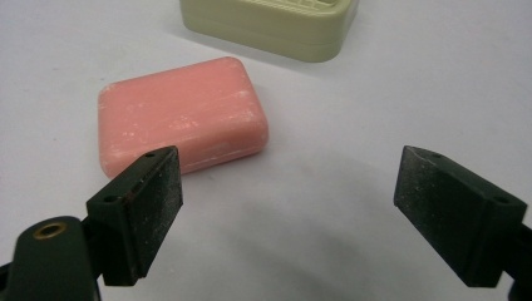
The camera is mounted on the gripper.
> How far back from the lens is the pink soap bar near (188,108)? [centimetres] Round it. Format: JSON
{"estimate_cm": 13}
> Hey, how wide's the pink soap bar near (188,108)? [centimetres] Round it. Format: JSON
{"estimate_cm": 5}
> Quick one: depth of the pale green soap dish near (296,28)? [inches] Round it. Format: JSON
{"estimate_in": 7}
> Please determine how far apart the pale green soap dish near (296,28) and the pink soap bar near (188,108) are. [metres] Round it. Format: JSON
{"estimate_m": 0.09}
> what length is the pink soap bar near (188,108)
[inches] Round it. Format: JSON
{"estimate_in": 3}
